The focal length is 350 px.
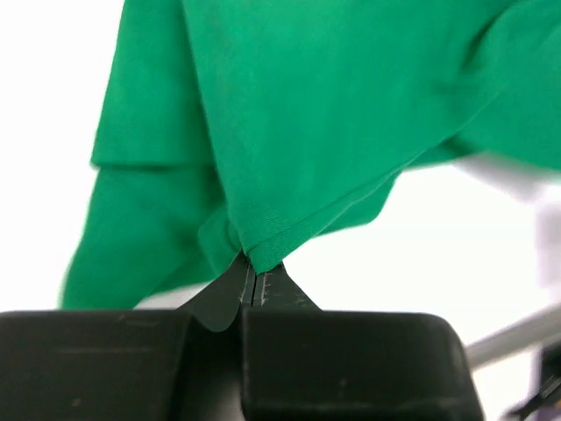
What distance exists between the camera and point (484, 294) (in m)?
0.362

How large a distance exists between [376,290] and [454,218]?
0.344 feet

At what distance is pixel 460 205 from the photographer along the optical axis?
32.8 centimetres

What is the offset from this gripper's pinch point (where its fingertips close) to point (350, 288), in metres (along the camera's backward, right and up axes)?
(-0.149, 0.072, -0.048)

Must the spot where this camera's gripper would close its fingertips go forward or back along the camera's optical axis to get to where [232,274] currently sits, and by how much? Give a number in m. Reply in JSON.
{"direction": "back", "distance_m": 0.043}

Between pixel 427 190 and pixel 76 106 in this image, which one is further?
pixel 427 190

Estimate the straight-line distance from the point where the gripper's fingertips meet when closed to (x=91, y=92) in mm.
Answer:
148

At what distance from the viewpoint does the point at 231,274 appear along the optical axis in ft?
0.351

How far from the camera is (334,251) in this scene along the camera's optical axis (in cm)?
28.6

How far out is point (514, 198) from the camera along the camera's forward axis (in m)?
0.353

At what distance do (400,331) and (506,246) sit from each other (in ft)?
1.326

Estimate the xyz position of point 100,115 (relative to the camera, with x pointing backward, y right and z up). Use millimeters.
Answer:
(-215, -109, 62)

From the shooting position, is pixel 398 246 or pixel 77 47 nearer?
pixel 77 47

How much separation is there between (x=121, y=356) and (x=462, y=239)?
1.197ft

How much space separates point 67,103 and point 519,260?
443mm

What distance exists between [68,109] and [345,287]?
0.241m

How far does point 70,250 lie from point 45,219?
0.024m

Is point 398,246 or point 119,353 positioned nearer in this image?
point 119,353

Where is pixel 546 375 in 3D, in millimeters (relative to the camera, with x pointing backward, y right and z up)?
(-425, 340, -202)

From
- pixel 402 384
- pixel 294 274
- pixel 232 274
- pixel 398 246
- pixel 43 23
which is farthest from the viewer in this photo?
pixel 398 246

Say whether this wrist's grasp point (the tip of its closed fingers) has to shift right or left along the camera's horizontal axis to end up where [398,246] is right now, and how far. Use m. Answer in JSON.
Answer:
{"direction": "right", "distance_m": 0.117}

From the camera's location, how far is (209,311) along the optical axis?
0.077 metres

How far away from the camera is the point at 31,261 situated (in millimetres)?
209

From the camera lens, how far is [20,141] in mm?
196

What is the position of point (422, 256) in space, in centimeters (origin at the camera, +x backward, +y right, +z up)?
(-32.2, 14.0, -4.0)

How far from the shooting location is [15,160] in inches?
7.76

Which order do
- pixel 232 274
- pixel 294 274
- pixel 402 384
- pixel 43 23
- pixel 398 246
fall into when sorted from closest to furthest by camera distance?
1. pixel 402 384
2. pixel 232 274
3. pixel 43 23
4. pixel 294 274
5. pixel 398 246
